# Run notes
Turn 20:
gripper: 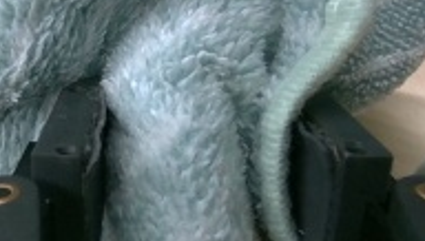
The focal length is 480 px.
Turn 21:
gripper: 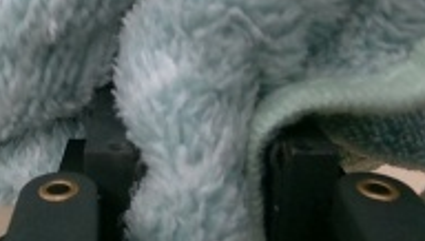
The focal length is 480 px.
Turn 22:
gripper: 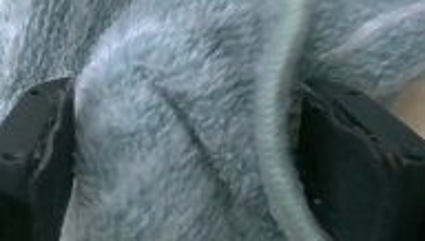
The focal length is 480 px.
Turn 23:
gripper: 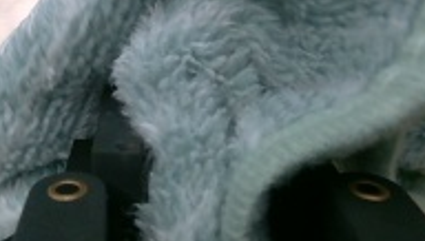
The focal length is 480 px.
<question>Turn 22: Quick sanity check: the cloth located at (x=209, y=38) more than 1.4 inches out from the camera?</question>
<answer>Yes.</answer>
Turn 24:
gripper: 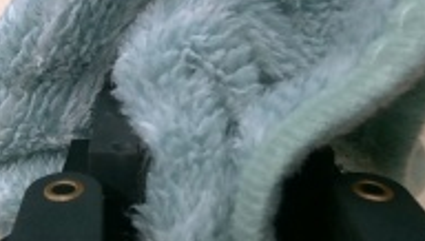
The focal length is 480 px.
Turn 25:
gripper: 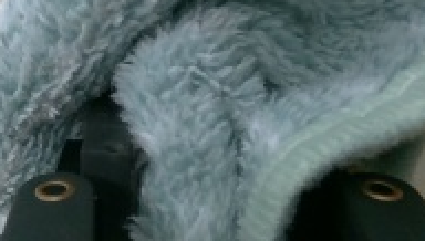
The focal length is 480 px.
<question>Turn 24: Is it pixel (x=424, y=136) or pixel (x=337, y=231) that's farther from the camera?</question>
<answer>pixel (x=424, y=136)</answer>
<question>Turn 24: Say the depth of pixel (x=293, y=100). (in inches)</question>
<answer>3.0</answer>
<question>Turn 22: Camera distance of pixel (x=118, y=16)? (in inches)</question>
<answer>3.4</answer>
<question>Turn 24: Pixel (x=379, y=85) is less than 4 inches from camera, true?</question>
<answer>Yes.</answer>
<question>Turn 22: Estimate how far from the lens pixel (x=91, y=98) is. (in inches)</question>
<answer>3.5</answer>
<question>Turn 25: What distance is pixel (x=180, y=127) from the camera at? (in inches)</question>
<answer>3.0</answer>
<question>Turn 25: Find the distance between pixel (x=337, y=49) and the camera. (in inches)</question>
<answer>2.9</answer>
